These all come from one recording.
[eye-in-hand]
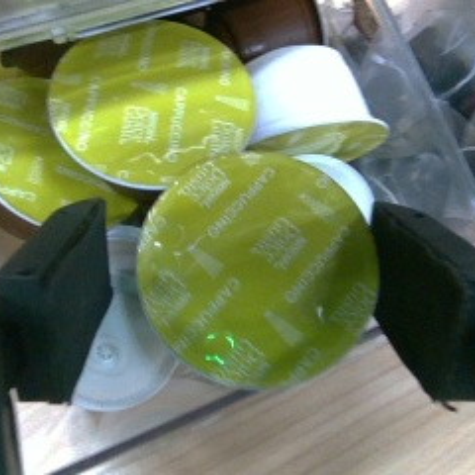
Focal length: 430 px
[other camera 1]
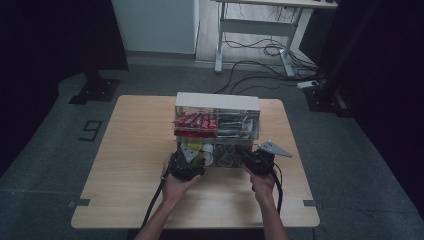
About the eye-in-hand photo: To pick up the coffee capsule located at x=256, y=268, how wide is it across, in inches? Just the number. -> 2.1
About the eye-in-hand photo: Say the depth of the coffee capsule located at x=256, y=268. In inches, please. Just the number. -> 3.7
